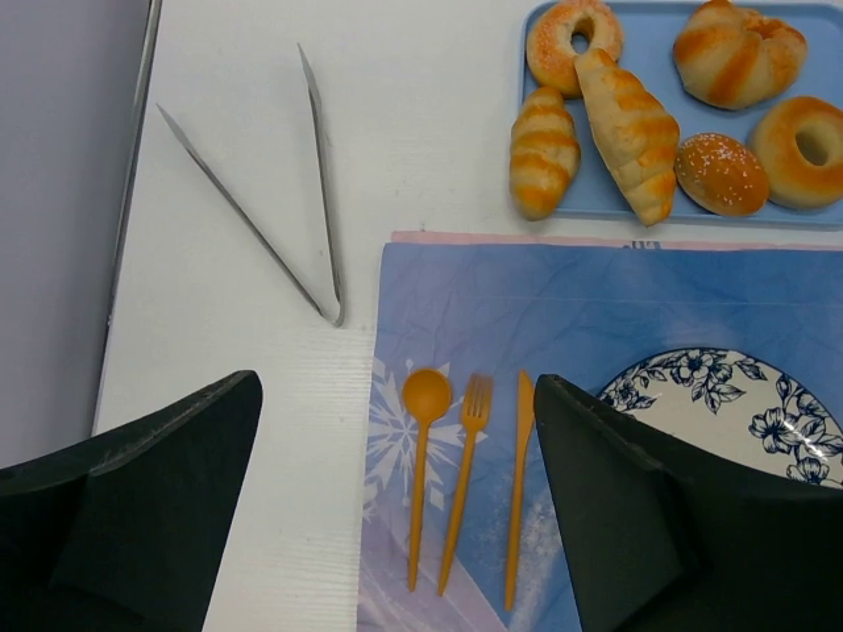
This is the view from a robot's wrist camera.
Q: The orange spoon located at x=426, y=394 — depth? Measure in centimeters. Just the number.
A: 43.1
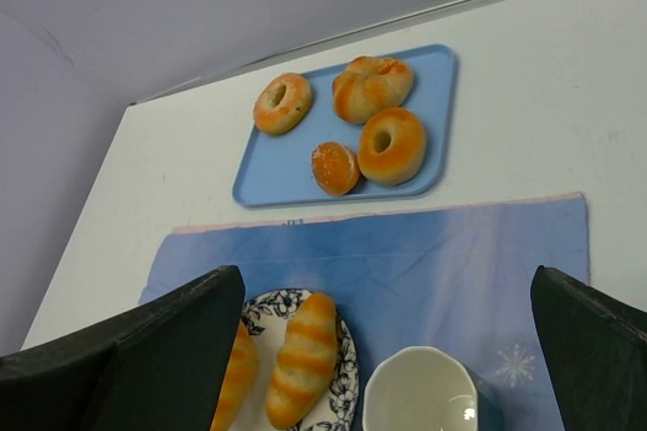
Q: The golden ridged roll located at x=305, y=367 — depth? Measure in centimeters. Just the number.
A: 44.6
